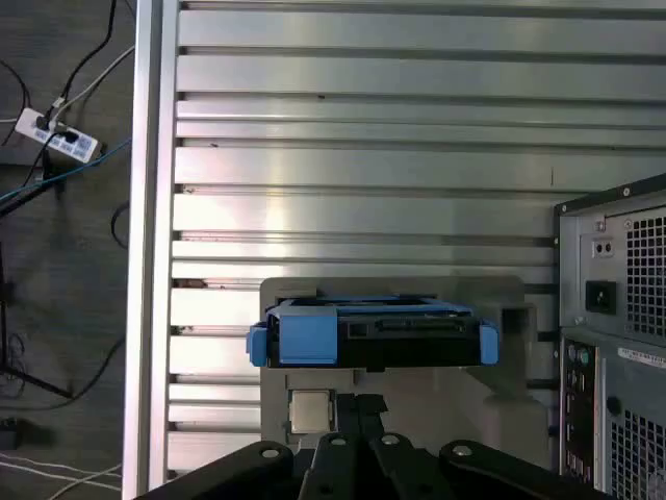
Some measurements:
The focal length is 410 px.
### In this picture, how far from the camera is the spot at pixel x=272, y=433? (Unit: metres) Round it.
0.33 metres

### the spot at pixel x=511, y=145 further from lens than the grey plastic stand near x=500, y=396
yes

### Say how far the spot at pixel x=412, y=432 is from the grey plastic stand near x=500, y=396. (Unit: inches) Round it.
6 inches

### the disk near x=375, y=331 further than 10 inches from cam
no

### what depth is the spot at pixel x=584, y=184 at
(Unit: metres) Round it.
0.35 metres

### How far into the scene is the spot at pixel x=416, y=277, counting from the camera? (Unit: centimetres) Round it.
34 centimetres

